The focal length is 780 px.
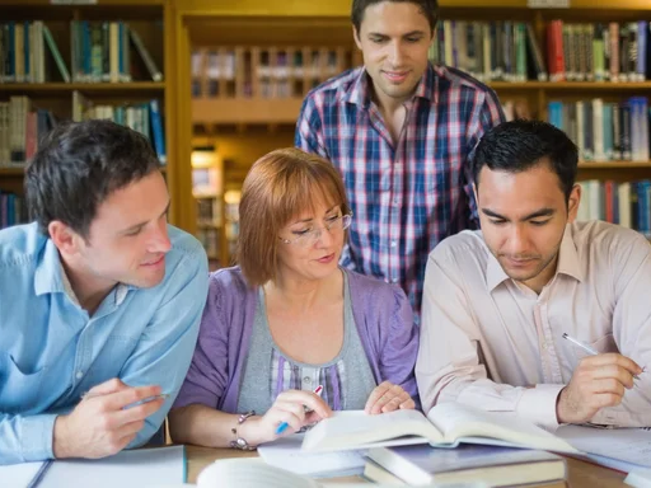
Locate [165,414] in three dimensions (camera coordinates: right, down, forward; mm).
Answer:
(-313, 335, 1533)

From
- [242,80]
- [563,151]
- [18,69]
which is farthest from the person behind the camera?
[242,80]

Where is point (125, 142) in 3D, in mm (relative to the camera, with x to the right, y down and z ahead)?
(-345, -174, 1349)

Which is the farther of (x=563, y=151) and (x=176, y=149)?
(x=176, y=149)

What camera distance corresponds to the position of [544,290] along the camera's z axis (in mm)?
1759

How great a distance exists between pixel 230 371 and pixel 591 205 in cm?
296

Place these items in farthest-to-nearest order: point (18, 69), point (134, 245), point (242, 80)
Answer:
point (242, 80) > point (18, 69) > point (134, 245)

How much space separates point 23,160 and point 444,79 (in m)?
2.34

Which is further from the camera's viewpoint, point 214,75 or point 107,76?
point 214,75

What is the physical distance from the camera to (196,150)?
8.85 m

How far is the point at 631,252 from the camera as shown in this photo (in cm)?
175

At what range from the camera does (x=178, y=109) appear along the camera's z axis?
4001 millimetres

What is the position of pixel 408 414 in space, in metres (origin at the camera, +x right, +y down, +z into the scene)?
(0.14, 0.28, 1.28)

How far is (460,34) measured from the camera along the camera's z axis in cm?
398

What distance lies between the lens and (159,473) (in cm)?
126

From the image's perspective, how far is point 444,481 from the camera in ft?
3.44

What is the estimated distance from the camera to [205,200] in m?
8.79

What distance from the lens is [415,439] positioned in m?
1.17

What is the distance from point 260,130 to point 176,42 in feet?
16.1

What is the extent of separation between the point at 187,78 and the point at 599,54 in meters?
2.16

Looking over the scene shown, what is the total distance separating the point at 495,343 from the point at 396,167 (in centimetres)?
72

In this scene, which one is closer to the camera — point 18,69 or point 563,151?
point 563,151

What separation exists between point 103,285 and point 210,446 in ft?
1.20
